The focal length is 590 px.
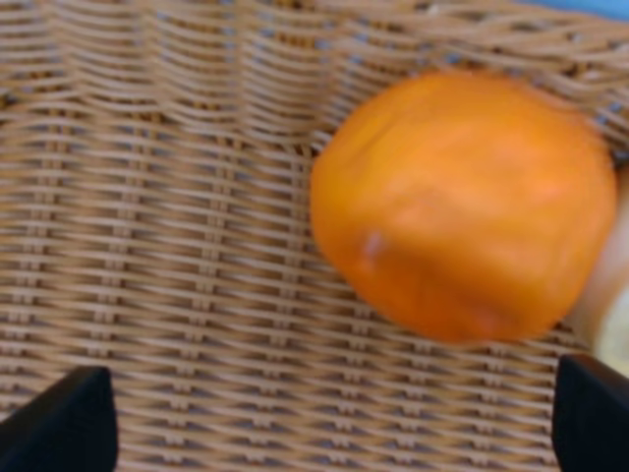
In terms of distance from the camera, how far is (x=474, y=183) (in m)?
0.158

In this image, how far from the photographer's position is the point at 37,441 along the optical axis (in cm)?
9.1

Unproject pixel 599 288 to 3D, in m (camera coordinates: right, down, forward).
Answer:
(0.087, 0.015, 0.183)

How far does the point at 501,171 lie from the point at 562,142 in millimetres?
23

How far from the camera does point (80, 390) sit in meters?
0.105

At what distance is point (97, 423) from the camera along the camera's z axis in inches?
4.37

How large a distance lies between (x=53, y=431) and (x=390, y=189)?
0.103 m

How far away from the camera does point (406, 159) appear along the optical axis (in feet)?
0.533

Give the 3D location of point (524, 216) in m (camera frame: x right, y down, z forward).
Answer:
(0.056, -0.006, 0.158)

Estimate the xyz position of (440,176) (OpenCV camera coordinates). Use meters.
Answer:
(0.034, -0.017, 0.160)

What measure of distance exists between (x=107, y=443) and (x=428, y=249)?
0.092 metres

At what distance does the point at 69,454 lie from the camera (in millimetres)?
100

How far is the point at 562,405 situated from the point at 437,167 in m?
0.070

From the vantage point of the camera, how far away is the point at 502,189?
15.8 cm

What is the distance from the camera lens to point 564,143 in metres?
0.169

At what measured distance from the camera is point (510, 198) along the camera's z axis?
158 mm
